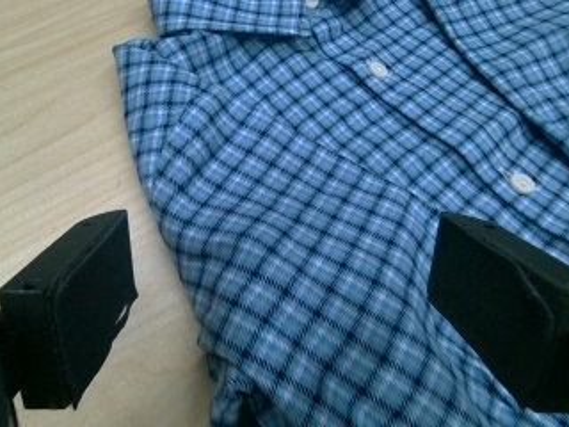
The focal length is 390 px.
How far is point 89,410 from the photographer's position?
0.387 ft

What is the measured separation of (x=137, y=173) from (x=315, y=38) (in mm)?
116

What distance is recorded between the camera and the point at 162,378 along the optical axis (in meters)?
0.12

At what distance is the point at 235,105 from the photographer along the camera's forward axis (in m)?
0.17

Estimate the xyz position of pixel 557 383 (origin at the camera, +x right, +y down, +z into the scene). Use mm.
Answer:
(46, 29, 69)

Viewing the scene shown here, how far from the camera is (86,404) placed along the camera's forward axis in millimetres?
118

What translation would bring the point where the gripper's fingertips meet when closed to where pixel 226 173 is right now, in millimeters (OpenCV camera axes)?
(-23, -22, 38)

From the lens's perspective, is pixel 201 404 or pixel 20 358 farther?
pixel 201 404

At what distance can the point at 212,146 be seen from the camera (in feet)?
0.50

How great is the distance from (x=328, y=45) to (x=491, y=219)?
0.12 metres

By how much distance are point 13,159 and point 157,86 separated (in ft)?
0.23

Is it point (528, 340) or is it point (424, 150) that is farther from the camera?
point (424, 150)

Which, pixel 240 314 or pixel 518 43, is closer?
pixel 240 314

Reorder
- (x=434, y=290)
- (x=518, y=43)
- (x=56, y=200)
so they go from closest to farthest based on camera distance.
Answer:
(x=434, y=290) → (x=56, y=200) → (x=518, y=43)

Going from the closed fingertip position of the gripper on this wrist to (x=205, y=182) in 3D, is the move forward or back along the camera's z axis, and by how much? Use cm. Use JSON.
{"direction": "forward", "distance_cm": 3.3}

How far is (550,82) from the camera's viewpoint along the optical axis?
7.99 inches

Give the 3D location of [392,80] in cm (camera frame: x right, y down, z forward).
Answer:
(5.3, -6.6, 19.7)

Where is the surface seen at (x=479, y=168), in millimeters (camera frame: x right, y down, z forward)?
(84, -20, 175)

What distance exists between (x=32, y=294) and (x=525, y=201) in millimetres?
182

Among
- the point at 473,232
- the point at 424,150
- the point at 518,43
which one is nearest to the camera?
the point at 473,232

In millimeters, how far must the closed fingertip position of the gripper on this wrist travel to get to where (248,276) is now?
17

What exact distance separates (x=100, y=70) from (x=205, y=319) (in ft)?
0.47

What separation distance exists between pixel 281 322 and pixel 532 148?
155mm

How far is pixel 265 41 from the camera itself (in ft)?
0.64

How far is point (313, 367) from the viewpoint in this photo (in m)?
0.11

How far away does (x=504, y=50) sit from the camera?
20.8cm

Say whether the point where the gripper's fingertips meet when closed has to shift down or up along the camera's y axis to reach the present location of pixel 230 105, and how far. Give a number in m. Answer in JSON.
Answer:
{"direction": "up", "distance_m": 0.053}
